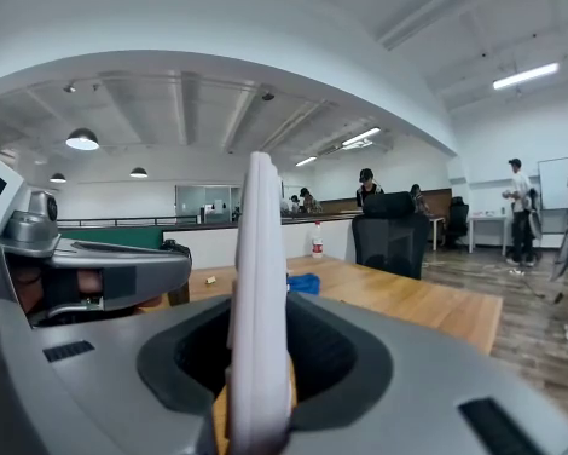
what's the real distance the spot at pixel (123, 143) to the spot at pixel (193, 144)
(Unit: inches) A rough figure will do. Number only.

90

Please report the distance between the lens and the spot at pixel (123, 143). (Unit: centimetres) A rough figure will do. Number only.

401

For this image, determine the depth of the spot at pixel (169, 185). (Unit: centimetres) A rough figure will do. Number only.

508

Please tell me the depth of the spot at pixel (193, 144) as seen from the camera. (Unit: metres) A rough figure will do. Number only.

5.02

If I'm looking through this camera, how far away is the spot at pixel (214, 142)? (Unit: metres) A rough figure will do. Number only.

5.28

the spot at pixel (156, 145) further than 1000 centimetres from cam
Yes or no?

no

